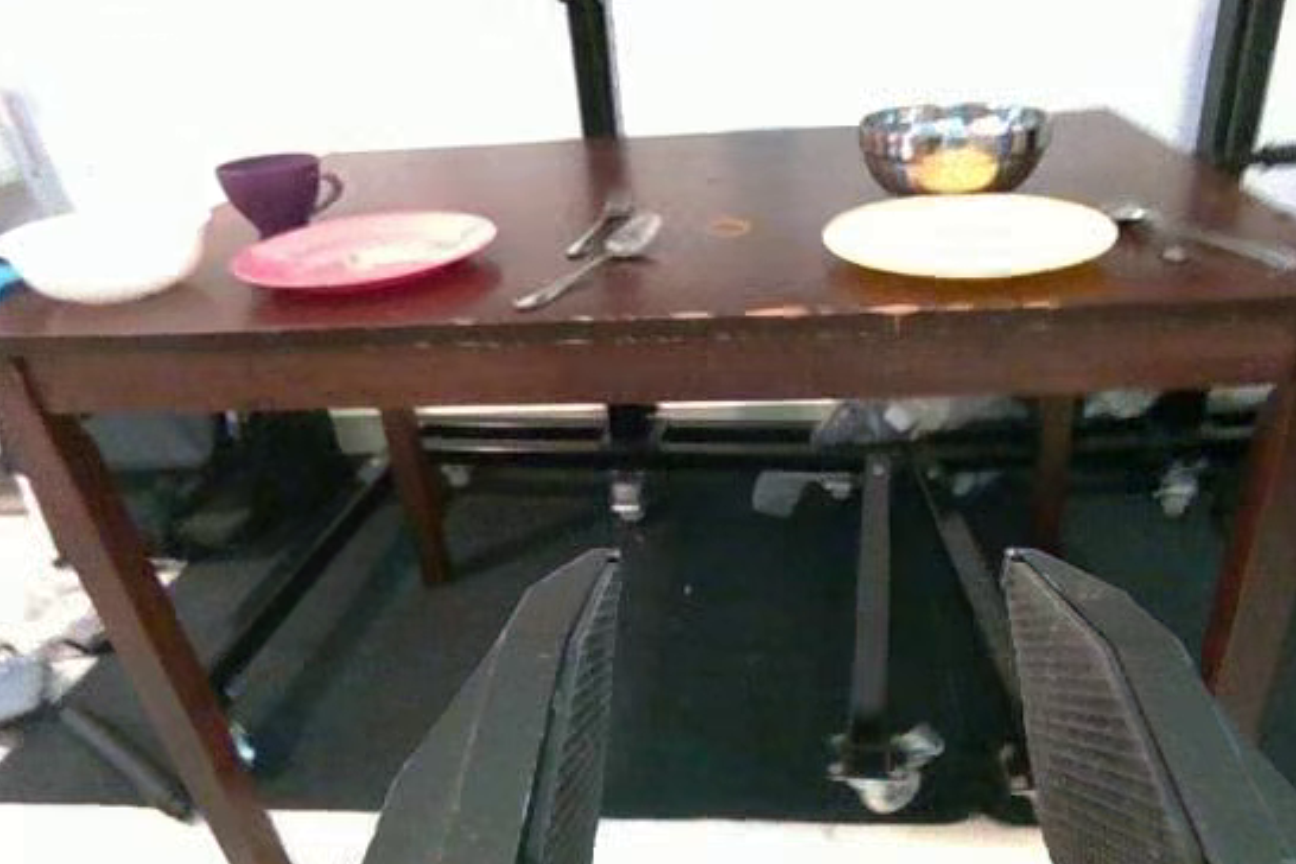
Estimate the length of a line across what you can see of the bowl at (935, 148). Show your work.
Actual span ≈ 13.9 cm
Edges: (862, 148), (1045, 148)
Apparent span = 1045 − 862 = 183 px
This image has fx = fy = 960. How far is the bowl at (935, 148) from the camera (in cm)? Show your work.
Depth = focal length × actual span ÷ apparent span = 960 × 13.9 ÷ 183 = 72.9 cm
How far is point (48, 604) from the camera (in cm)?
153.3
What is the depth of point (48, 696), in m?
1.36
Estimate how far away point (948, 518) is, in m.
1.30
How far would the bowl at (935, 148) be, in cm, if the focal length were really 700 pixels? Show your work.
Depth = focal length × actual span ÷ apparent span = 700 × 13.9 ÷ 183 = 53.2 cm
